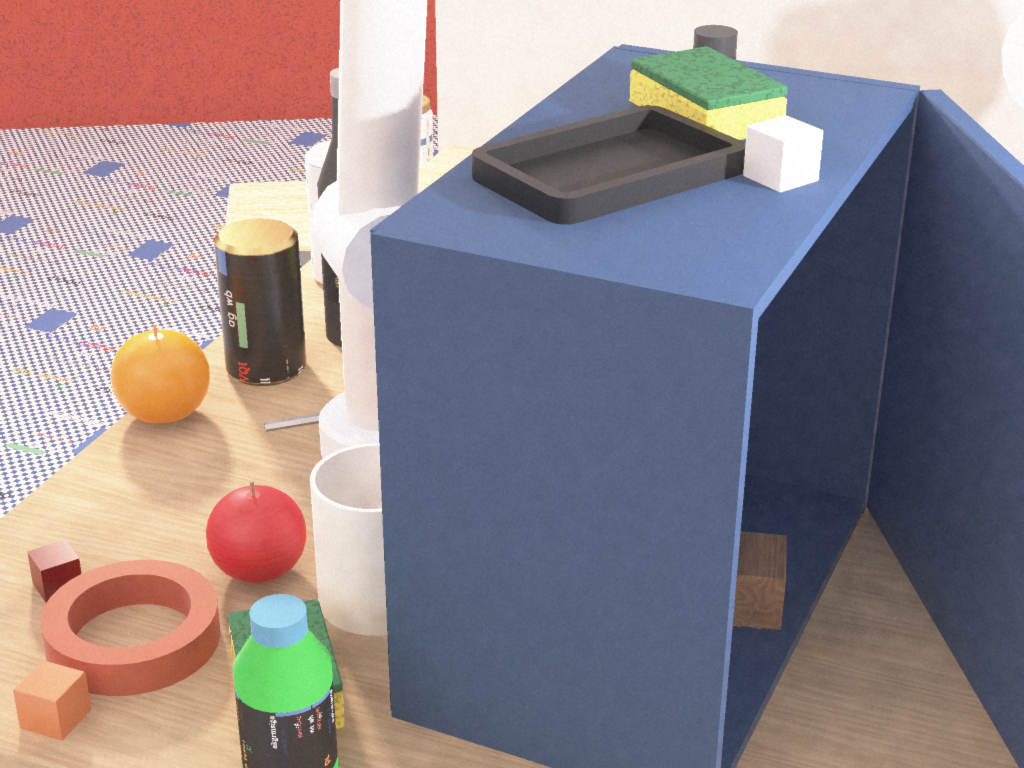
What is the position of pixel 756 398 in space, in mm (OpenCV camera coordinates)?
(173, 10, 1170)

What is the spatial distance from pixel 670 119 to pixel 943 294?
21.0 centimetres

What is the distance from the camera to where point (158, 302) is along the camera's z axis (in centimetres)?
349.6

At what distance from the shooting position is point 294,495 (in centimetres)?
119.4

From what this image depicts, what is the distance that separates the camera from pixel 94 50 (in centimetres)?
432.4

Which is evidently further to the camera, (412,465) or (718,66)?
(718,66)

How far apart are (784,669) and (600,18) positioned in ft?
2.81

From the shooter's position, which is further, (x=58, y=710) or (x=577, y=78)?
(x=577, y=78)

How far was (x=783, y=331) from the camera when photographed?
1.14 meters

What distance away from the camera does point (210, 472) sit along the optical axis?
1.22m

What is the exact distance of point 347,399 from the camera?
3.968ft

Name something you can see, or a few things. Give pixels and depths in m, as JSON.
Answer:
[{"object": "block", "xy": [760, 581], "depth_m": 1.024}, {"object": "can", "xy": [261, 301], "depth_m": 1.294}]

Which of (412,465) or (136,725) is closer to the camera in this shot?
(412,465)

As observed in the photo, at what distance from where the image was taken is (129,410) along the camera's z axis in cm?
125.9

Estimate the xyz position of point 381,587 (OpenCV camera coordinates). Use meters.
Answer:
(-0.082, 0.127, 1.033)

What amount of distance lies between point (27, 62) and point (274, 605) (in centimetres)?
374.4

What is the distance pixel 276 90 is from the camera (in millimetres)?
4428

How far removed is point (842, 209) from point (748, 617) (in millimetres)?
272
